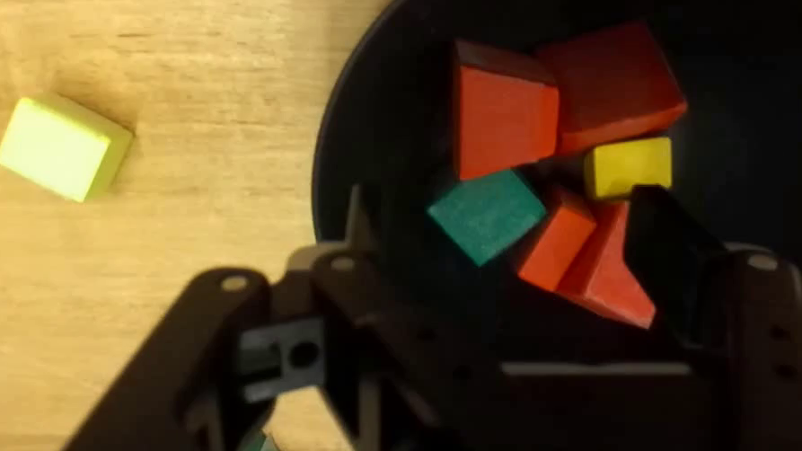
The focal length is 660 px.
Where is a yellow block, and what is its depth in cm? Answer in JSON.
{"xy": [55, 150], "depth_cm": 23.7}
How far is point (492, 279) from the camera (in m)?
0.272
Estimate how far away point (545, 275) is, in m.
0.244
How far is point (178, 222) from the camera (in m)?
0.278
